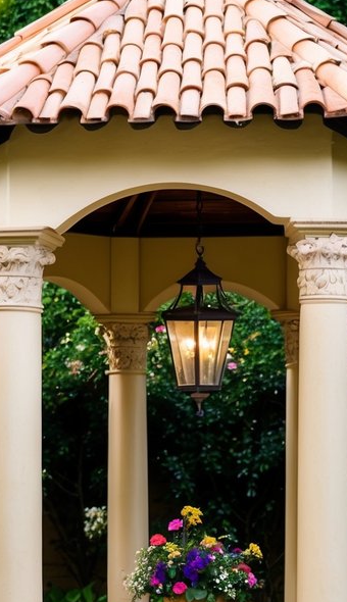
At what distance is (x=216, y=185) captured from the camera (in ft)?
24.4

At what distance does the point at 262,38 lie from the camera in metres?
8.05

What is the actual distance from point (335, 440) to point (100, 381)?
19.0 ft

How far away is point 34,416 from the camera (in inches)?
290

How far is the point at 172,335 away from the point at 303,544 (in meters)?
1.84

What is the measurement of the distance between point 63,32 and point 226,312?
6.43 ft

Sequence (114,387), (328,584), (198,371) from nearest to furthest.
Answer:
(328,584), (198,371), (114,387)

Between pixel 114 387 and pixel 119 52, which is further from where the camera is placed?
pixel 114 387

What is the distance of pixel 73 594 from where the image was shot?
12.1 metres

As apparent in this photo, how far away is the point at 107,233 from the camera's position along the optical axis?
10723 millimetres

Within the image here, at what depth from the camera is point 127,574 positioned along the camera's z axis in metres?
10.2

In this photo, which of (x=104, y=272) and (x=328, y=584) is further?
(x=104, y=272)

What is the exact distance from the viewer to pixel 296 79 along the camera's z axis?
741 cm

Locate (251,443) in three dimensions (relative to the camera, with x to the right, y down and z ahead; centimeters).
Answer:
(71, 129, 1232)

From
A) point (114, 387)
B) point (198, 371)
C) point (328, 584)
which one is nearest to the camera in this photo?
point (328, 584)

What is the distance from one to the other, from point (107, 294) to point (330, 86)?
3823 millimetres

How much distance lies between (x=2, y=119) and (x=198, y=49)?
1.37 metres

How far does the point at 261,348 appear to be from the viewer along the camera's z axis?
1277 cm

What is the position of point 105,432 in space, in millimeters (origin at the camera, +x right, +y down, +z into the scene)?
(-636, 1229, 12744)

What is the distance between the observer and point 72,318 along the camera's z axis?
44.9 ft

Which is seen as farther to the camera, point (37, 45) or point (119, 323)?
point (119, 323)

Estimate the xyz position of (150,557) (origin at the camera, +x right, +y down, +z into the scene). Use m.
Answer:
(-0.14, 1.61, 8.49)

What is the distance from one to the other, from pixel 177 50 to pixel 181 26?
493mm
